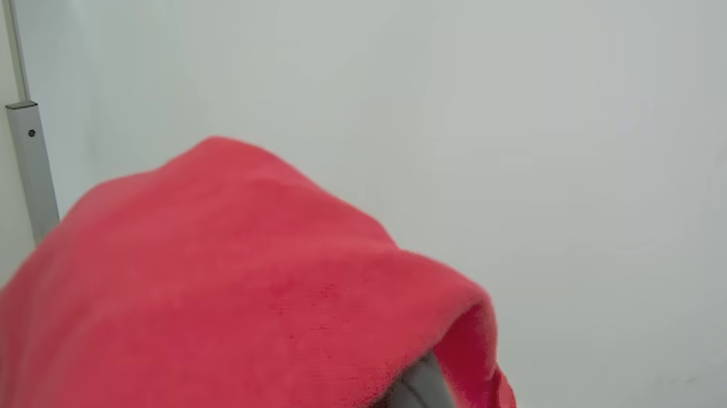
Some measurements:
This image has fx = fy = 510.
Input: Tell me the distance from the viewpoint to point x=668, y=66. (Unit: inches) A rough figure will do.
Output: 19 inches.
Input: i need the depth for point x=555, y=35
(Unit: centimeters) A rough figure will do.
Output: 53 centimeters.
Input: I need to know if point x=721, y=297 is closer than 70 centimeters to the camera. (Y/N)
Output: Y.
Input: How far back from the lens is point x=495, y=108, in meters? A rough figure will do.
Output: 0.58 meters.
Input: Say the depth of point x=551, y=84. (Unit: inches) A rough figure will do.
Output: 22 inches.
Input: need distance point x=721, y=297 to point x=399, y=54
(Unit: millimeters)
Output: 444 millimeters.
